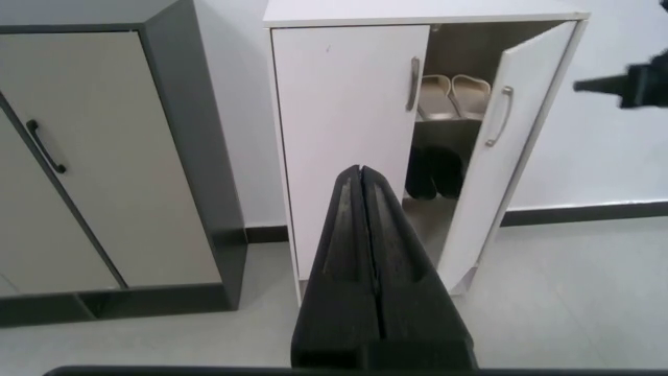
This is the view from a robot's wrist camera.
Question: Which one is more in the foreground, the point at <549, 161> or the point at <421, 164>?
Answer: point at <421, 164>

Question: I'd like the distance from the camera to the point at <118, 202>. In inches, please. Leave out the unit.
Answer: 26.1

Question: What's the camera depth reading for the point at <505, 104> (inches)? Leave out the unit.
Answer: 20.7

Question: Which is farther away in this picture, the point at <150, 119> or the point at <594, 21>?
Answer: point at <594, 21>

